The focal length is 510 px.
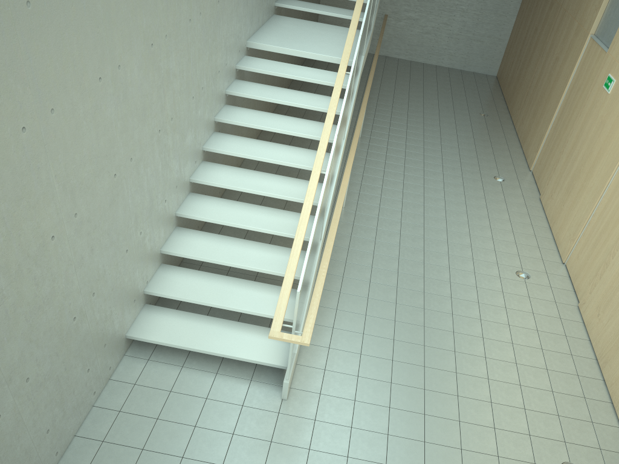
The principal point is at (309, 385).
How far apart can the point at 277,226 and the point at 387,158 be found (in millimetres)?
4194

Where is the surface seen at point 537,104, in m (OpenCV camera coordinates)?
(4.13, -5.10, 9.31)

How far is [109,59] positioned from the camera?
3490 mm

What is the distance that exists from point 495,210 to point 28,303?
6815 mm

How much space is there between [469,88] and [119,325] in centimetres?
1129

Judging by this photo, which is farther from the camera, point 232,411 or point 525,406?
point 525,406

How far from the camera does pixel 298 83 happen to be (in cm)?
1081

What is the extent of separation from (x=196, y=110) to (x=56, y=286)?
9.92 ft

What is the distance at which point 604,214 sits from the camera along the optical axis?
606cm

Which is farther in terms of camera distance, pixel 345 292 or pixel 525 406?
pixel 345 292

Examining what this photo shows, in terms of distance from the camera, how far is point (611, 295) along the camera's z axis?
5493mm

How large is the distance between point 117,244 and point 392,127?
7.32 meters

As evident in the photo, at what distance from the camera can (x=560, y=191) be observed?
746 cm

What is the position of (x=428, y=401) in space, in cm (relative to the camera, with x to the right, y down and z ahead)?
(112, 15, 480)

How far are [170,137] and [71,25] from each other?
6.02ft

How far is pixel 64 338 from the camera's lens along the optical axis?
11.9 ft

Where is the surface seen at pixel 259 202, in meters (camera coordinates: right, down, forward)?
(-0.69, -2.52, 7.05)

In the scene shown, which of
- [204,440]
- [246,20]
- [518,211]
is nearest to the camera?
[204,440]

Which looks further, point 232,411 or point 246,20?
point 246,20

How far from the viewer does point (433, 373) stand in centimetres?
507

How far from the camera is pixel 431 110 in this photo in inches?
418

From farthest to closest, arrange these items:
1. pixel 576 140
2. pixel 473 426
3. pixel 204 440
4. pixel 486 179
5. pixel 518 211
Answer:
pixel 486 179
pixel 518 211
pixel 576 140
pixel 473 426
pixel 204 440

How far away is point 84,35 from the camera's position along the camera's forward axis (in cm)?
315
